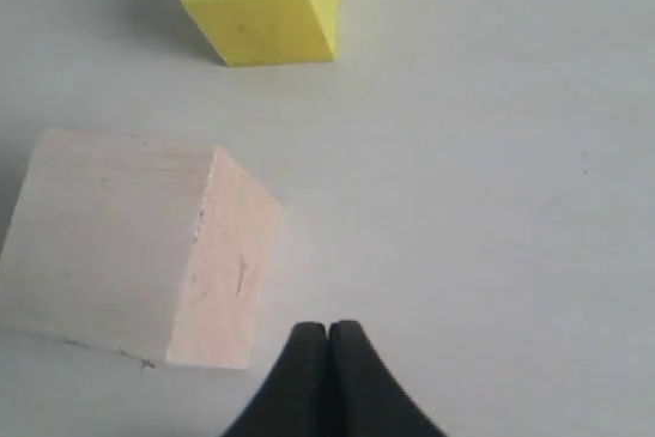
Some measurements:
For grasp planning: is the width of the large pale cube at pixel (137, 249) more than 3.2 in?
yes
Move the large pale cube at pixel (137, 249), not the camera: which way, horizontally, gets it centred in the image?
right
